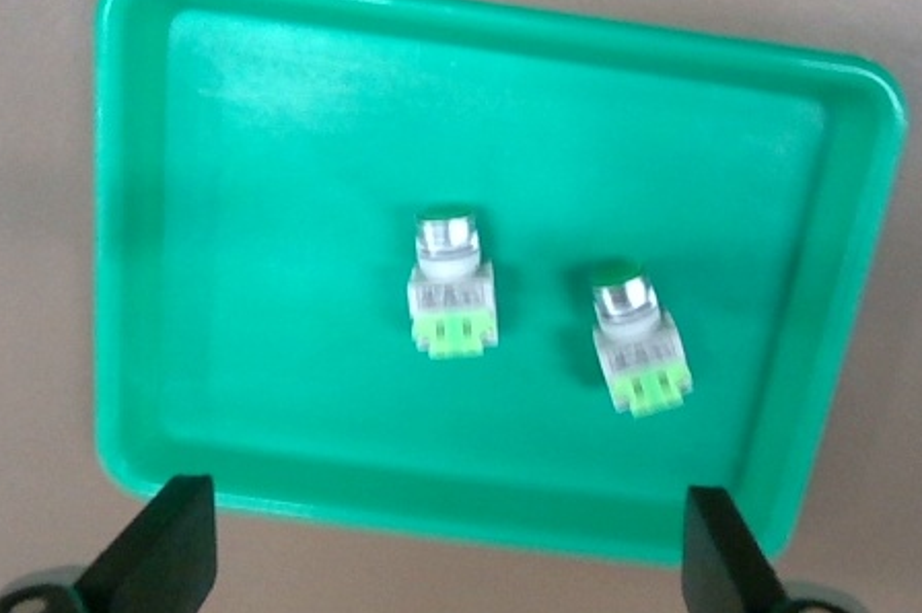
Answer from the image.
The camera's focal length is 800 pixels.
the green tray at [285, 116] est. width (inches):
13.3
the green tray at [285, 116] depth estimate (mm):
354
